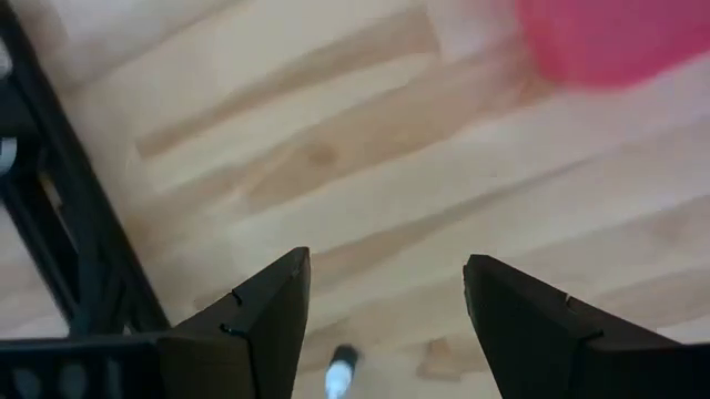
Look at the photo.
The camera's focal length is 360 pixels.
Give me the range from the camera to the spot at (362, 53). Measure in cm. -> approx. 23.0 cm
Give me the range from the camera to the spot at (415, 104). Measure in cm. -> approx. 22.9 cm
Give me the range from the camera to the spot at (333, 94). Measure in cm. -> approx. 24.0 cm
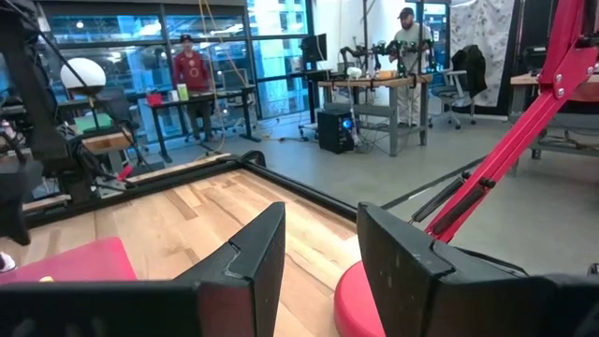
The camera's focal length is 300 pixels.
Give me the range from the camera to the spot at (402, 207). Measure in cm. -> approx. 218.1 cm
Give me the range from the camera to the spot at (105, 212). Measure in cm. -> approx. 65.0 cm
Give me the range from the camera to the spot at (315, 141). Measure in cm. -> approx. 407.8 cm
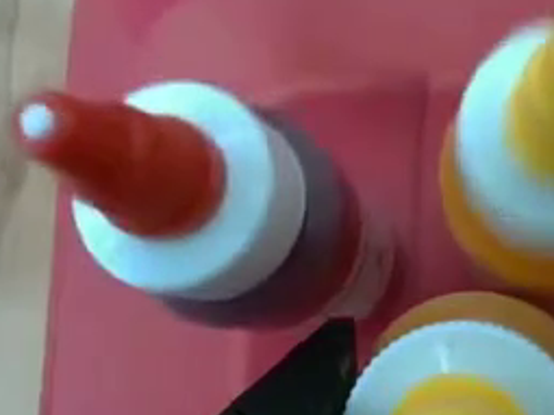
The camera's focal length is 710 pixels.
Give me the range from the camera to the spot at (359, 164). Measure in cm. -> approx. 17.8 cm
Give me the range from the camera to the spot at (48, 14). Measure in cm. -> approx. 23.4 cm
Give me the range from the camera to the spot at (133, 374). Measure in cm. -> approx. 18.6 cm
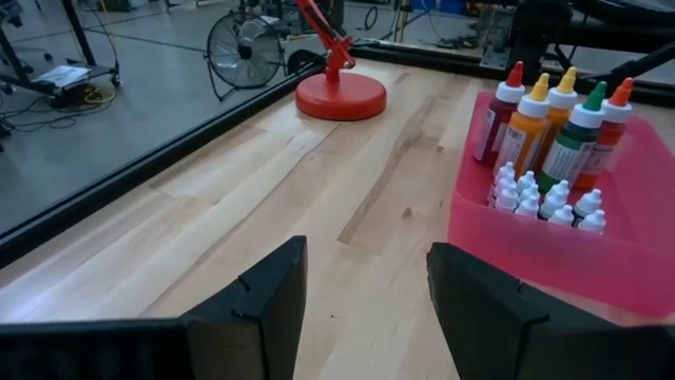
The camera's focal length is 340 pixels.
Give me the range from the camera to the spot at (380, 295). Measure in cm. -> approx. 27.9 cm
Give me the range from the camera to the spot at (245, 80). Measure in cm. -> approx. 230.8 cm
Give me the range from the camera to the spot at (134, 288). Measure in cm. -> approx. 27.9 cm
